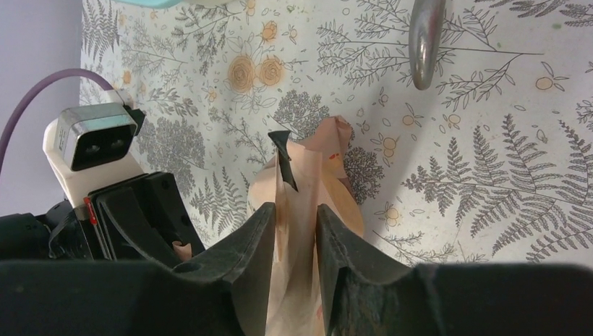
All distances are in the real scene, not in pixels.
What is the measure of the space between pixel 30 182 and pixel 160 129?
0.366 m

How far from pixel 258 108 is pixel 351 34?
0.122 meters

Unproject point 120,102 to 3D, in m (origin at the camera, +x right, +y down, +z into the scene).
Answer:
(-0.131, -0.049, 0.232)

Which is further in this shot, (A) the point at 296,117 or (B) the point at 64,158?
(A) the point at 296,117

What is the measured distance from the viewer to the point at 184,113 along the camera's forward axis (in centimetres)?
40.3

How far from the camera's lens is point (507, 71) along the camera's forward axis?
8.27 inches

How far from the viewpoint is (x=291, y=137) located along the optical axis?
12.40 inches

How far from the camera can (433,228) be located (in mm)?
251

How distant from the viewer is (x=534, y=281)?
0.105 ft

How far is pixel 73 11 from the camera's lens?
1.751 ft

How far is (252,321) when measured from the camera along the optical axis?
3.00 inches

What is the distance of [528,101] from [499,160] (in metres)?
0.042

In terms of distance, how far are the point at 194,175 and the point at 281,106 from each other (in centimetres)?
16.7

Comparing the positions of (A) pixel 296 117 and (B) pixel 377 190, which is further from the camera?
(A) pixel 296 117

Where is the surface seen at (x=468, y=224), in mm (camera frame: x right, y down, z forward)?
(131, 43, 236)

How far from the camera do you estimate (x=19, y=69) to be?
0.515 m

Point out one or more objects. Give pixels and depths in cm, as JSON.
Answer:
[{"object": "folds", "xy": [305, 174], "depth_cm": 12.3}]

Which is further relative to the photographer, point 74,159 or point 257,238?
point 74,159
